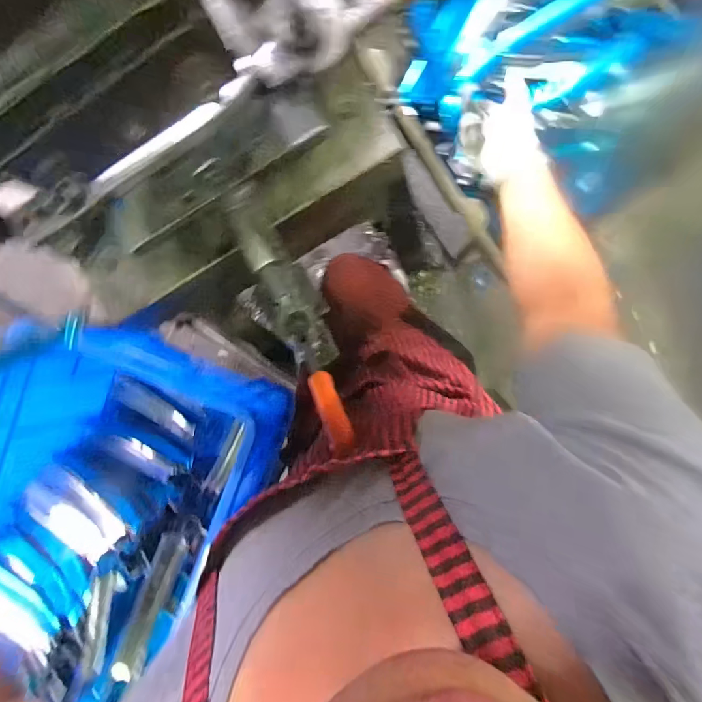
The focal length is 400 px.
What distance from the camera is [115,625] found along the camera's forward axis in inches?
20.40

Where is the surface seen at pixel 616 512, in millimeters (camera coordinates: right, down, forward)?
(106, 65, 160)

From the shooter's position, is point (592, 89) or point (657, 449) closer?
point (657, 449)

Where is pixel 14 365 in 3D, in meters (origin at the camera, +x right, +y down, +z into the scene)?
(-0.438, 0.019, 0.519)

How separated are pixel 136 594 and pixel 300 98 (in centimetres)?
68.1

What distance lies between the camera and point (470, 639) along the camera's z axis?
160mm

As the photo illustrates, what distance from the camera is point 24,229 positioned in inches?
19.54

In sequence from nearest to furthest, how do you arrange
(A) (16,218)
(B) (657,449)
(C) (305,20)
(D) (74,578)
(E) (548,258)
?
(B) (657,449) → (E) (548,258) → (C) (305,20) → (A) (16,218) → (D) (74,578)

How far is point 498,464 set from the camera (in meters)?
0.210

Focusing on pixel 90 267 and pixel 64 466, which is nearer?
pixel 90 267

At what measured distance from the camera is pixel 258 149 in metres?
0.496

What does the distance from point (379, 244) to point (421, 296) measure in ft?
0.732

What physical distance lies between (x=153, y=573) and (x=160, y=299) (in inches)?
14.45

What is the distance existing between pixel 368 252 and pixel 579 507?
1.016m

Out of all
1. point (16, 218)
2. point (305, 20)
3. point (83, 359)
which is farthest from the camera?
point (83, 359)

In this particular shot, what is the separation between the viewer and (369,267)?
67.3 centimetres

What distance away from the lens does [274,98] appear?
49.9 centimetres

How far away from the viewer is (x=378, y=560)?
0.686 feet

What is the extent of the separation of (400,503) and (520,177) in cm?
37.3

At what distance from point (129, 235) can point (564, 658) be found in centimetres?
57.7

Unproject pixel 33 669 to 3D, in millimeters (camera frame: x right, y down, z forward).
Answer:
(-424, 425, 533)

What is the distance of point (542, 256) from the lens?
15.15 inches
